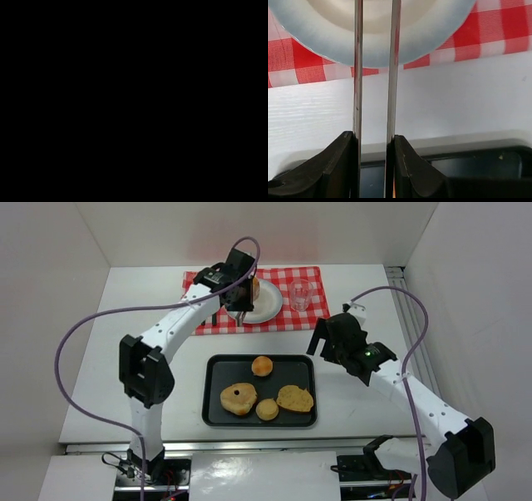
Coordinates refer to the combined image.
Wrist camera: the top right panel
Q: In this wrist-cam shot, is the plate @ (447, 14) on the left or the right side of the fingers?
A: right
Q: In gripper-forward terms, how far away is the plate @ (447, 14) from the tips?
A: about 13.8 cm
